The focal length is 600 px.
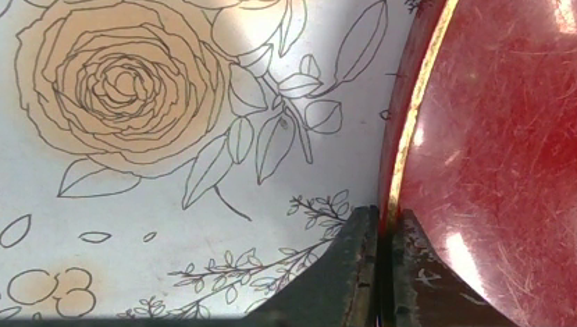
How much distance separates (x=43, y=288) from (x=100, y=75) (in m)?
0.051

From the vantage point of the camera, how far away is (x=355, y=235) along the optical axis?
119 mm

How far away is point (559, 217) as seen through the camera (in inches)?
6.30

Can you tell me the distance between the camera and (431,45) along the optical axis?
0.373 feet

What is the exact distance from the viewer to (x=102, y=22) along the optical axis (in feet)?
0.395

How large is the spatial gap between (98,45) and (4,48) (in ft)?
0.051

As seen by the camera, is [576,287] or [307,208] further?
[576,287]

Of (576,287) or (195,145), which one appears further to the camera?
(576,287)

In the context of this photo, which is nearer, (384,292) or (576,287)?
(384,292)

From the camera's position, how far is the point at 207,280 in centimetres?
15.2

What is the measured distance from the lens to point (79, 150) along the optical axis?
0.131 m

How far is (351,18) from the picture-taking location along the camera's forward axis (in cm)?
13.0

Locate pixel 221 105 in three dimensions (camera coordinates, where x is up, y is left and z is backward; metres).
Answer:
(0.013, 0.014, -0.133)

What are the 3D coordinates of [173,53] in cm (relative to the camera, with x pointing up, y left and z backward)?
(2.2, 2.3, -12.5)

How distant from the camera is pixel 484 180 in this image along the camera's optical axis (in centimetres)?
14.7

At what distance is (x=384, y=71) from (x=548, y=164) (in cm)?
5.4

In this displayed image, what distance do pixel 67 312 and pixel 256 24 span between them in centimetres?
7.9

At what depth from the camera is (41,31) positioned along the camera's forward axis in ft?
0.390

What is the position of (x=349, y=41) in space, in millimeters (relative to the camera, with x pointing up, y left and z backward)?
(27, -14, -132)

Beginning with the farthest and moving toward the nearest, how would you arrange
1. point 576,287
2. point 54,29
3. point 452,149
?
point 576,287 → point 452,149 → point 54,29

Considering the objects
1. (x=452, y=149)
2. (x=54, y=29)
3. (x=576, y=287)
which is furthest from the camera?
(x=576, y=287)

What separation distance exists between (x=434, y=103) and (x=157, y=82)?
6.0 cm

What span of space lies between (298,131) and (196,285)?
4.6cm
